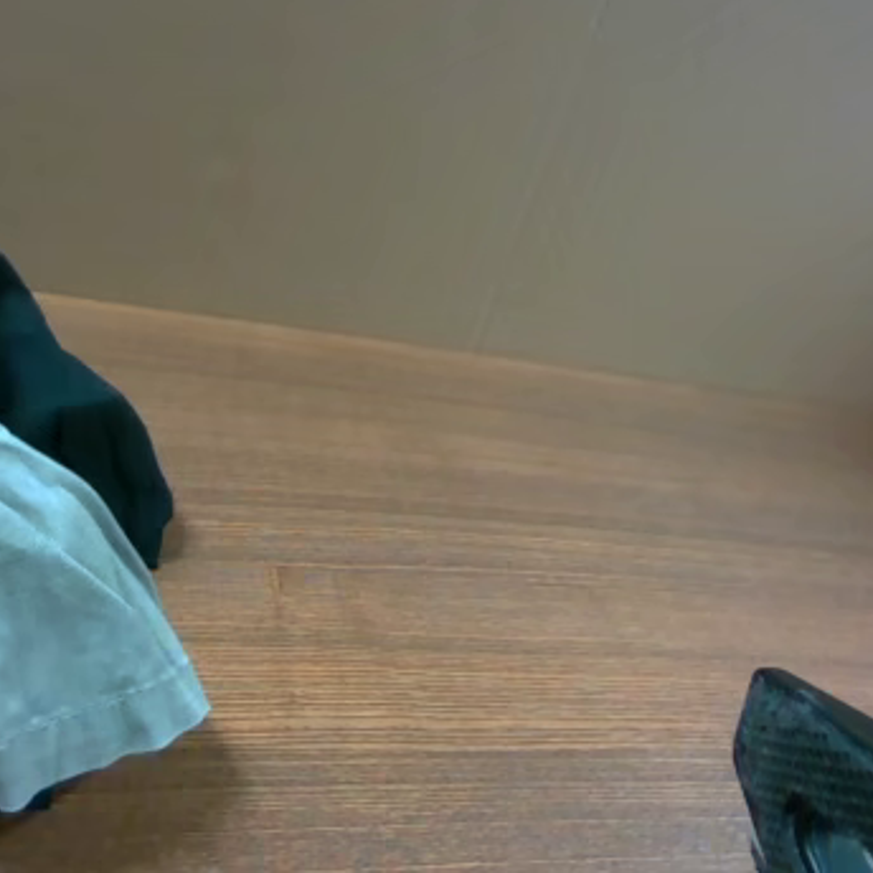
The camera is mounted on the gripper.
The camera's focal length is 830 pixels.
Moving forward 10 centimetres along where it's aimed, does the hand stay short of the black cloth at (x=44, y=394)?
yep
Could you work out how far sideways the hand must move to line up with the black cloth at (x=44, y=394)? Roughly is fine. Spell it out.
left by twelve centimetres
